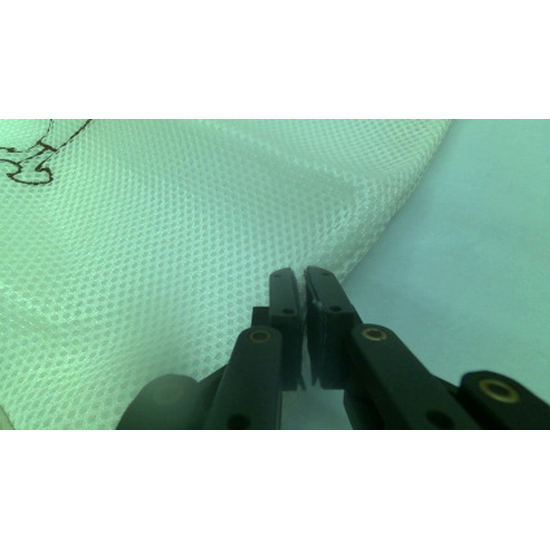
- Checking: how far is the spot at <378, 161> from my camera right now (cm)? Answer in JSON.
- {"estimate_cm": 15}
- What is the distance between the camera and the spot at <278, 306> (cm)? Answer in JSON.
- {"estimate_cm": 8}
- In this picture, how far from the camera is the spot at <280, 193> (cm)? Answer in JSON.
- {"estimate_cm": 14}
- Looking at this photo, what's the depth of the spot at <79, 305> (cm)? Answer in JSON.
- {"estimate_cm": 12}
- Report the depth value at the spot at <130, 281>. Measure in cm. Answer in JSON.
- {"estimate_cm": 12}
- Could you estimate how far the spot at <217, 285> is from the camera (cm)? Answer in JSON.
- {"estimate_cm": 11}
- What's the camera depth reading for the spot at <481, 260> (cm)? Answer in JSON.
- {"estimate_cm": 13}
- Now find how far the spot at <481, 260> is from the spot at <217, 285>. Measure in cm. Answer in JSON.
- {"estimate_cm": 12}
